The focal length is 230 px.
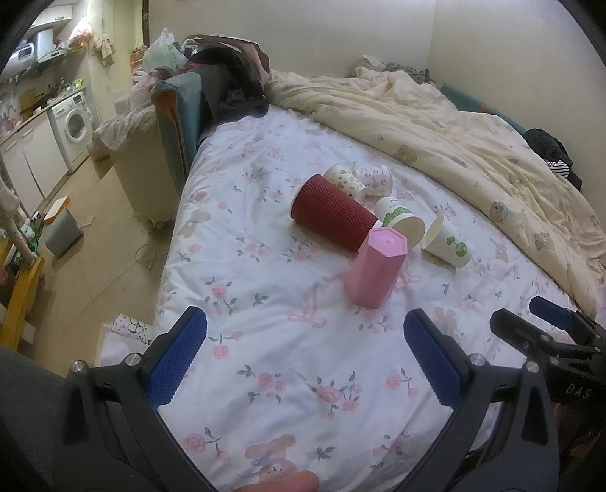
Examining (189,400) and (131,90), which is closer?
(189,400)

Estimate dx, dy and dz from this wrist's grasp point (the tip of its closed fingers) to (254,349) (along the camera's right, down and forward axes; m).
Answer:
(-0.055, 0.084, 0.108)

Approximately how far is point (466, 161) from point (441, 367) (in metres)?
0.68

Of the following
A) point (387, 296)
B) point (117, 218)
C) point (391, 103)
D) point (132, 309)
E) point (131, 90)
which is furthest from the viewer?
point (117, 218)

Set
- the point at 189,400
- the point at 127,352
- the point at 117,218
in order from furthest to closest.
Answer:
the point at 117,218, the point at 127,352, the point at 189,400

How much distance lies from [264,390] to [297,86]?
97.8cm

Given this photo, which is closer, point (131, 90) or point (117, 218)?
point (131, 90)

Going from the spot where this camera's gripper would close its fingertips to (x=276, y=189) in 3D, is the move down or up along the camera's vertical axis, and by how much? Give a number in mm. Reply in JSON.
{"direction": "up", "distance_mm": 142}

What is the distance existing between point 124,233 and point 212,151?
860 mm

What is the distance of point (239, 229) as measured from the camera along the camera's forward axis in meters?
0.37

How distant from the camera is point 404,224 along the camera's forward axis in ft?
1.10

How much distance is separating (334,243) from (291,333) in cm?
16.5

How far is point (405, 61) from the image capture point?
1222 millimetres

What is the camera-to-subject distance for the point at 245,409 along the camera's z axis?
0.19m

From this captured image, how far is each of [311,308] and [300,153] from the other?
0.41m

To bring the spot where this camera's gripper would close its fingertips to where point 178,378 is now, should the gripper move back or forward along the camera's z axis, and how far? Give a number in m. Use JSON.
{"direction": "back", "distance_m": 0.058}

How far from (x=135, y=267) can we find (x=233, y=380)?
940 millimetres

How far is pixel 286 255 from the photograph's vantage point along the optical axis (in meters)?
0.34

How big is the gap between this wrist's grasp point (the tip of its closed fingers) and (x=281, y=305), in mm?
166

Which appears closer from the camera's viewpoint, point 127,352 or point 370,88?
point 127,352

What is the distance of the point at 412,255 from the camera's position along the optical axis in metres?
0.36

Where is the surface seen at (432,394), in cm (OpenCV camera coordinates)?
(15.1, 17.9, 20.1)

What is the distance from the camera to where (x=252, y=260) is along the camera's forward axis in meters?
0.33

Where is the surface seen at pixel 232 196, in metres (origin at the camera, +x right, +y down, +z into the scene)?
(-0.132, -0.085, 0.410)

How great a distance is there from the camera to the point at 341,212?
333mm

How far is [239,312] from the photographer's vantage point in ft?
0.90

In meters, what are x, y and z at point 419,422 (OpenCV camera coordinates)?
(0.126, 0.197, 0.176)
